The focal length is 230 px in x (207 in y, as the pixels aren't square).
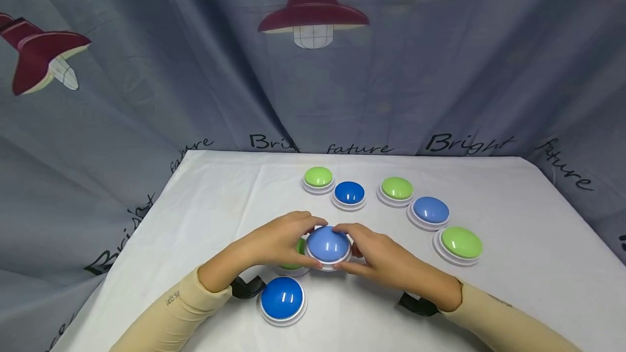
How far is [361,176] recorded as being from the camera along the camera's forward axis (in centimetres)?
64.5

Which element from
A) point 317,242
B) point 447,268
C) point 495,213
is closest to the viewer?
point 317,242

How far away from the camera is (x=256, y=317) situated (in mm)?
406

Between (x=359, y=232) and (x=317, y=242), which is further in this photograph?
(x=317, y=242)

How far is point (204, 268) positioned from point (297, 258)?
139mm

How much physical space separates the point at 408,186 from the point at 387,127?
184 millimetres

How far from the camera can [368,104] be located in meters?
0.575

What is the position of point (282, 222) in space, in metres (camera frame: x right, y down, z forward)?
(-0.049, 0.084, 0.375)

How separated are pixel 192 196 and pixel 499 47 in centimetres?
77.7

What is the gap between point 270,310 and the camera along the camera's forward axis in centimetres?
40.4

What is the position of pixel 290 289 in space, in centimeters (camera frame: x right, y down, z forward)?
(-4.1, 23.2, 42.9)

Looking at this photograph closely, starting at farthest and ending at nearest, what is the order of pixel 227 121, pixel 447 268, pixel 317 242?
pixel 227 121 → pixel 447 268 → pixel 317 242

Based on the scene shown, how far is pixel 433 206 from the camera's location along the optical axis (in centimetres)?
53.7

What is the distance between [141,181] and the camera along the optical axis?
1.808 feet

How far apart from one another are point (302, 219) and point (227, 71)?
15.51 inches

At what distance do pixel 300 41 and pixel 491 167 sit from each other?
604 mm

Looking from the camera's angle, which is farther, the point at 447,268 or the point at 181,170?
the point at 181,170

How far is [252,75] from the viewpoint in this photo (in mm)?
512

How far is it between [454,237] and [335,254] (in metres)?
0.252

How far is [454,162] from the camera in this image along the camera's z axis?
0.675 metres

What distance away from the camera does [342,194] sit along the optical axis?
0.587m

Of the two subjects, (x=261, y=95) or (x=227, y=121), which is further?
(x=227, y=121)

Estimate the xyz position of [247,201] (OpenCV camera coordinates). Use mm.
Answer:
(-168, 73, 595)
